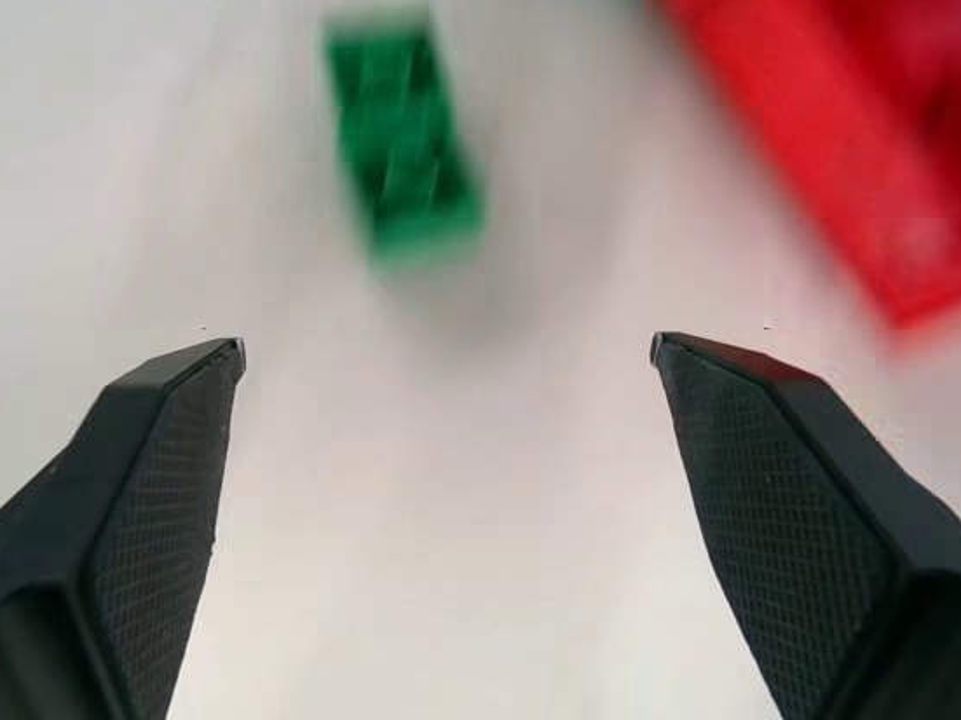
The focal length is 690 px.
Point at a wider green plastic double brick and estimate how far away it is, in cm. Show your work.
Pixel: (400, 145)
Endpoints: (341, 150), (453, 116)
Size in pixels = √((453 − 341)² + (150 − 116)²) = 117 px
True size ≈ 3.2 cm
Distance from the camera = focal length × true size ÷ size in pixels = 690 × 3.2 ÷ 117 = 18.9 cm
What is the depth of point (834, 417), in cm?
7.0
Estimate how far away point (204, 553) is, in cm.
8.4
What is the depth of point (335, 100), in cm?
19.2
